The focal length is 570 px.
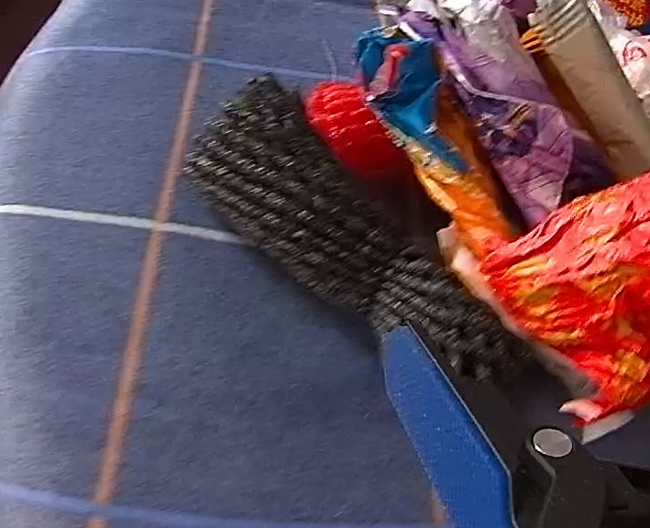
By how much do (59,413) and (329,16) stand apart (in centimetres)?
22.6

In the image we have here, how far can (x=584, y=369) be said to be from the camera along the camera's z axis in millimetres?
135

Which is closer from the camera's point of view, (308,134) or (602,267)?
(602,267)

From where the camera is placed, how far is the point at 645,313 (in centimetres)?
12.5

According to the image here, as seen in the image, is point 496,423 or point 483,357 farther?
point 483,357

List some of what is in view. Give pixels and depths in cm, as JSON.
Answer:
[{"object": "blue checked tablecloth", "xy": [153, 401], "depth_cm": 14.8}, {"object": "red wrapper", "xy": [602, 282], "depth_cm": 13.0}]

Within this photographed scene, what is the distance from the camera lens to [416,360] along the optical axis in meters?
0.108

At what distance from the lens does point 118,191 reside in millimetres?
185

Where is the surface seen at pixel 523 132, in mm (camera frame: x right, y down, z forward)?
(57, -34, 151)

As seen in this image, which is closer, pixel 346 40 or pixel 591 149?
pixel 591 149

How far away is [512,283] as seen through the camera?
0.153m

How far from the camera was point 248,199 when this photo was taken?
17.2 cm

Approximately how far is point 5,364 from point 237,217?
8.6 centimetres

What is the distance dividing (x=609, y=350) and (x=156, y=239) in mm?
140

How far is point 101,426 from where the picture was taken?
14.1 centimetres

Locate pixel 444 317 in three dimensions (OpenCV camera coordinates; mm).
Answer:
(34, 15, 156)

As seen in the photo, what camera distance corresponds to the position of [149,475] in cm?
13.7

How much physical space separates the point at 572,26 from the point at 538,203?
0.052m
